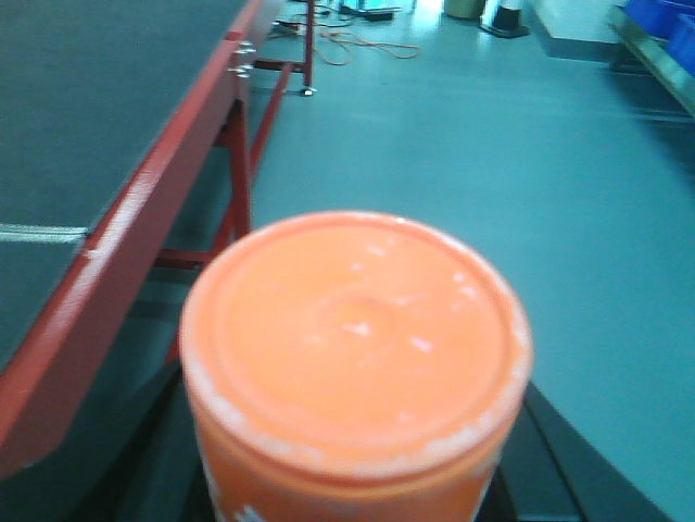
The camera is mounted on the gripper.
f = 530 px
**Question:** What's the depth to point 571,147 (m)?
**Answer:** That's 2.359 metres.

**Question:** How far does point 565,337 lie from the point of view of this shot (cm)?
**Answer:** I'd estimate 155.9 centimetres.

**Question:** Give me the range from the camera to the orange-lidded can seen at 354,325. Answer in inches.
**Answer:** I'd estimate 3.3 inches.

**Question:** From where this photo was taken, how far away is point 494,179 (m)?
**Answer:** 2.136 metres from the camera.

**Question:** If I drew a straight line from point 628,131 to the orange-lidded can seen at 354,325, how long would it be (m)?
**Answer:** approx 2.798 metres

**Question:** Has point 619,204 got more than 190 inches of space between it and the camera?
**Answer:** No.

